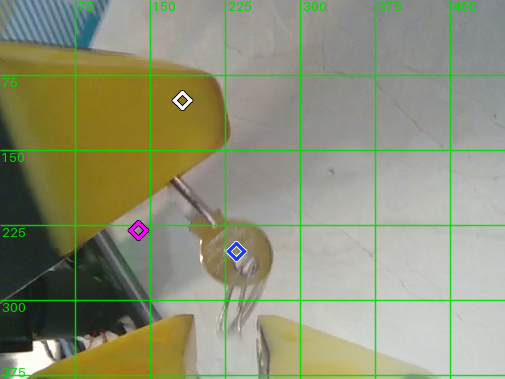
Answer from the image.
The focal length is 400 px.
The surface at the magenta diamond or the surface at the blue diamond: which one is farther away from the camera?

the surface at the magenta diamond

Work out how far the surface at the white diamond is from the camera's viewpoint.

7 cm

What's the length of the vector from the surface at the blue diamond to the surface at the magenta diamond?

29 cm

